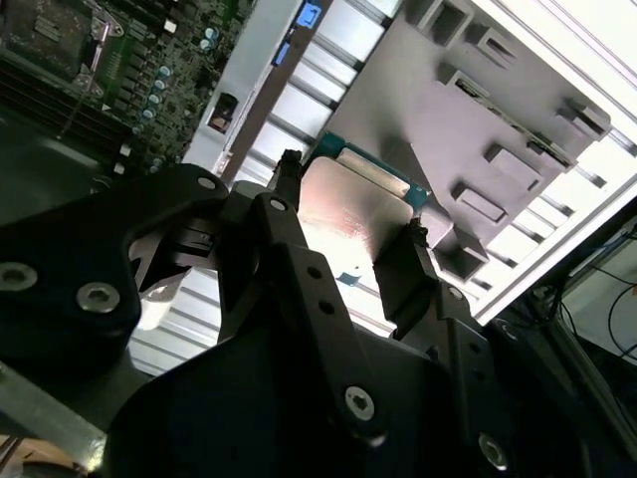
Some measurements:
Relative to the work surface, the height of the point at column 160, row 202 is 28 centimeters.
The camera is 36 centimeters above the work surface.
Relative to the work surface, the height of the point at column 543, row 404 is 30 centimeters.
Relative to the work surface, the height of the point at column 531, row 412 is 30 centimeters.
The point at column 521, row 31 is 0 centimeters above the work surface.
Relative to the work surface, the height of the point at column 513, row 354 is 29 centimeters.
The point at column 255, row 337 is 30 centimeters above the work surface.
